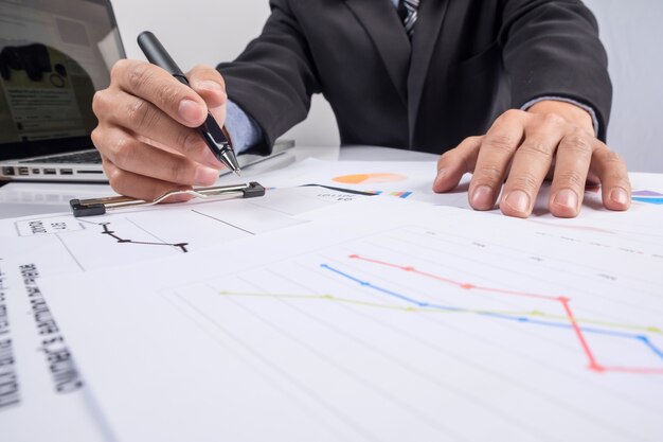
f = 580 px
Relative to the camera, the black pen seen at (x=210, y=122) sits at a depth of 0.388 m.
